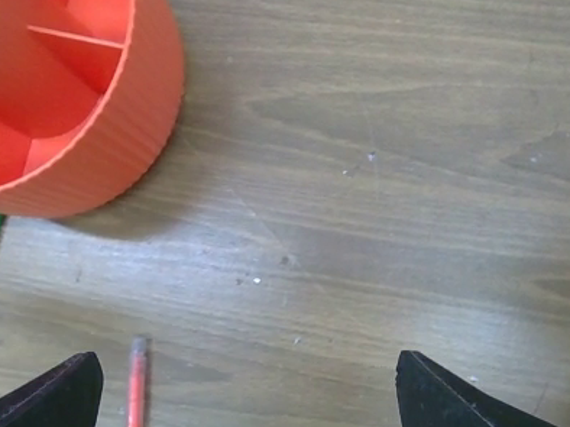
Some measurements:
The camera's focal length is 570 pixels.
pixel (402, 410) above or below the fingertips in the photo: below
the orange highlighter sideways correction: 0.064 m left
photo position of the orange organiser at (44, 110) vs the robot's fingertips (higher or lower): higher
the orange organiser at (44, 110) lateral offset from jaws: 0.096 m left
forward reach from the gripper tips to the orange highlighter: 0.091 m
